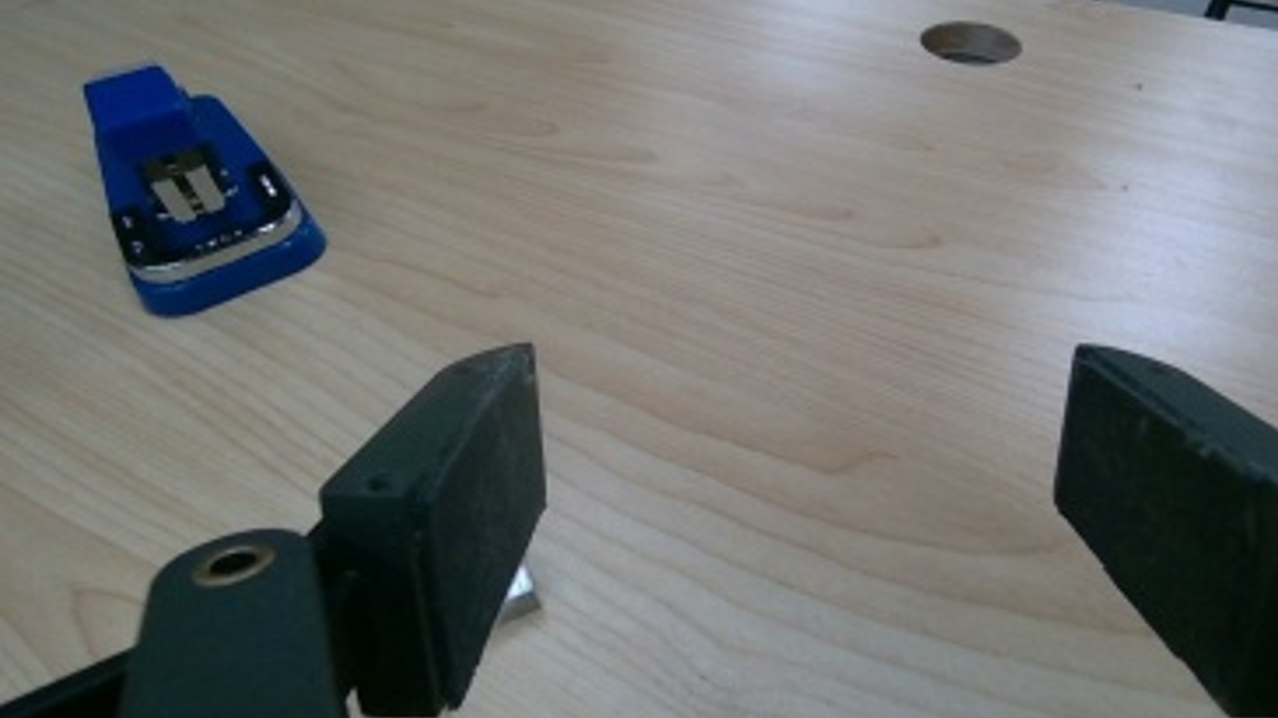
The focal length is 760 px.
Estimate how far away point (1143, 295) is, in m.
0.25
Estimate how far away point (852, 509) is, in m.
0.19
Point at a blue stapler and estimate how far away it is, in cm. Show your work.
Location: (218, 236)
Opposite edges: (151, 68), (241, 293)
Size in the image = sqrt((241 - 151)^2 + (293 - 68)^2) = 242 px
Actual size ≈ 7.4 cm
Distance from the camera = focal length * actual size / size in the image = 760 * 7.4 / 242 = 23.2 cm
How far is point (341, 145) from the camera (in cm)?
31.8
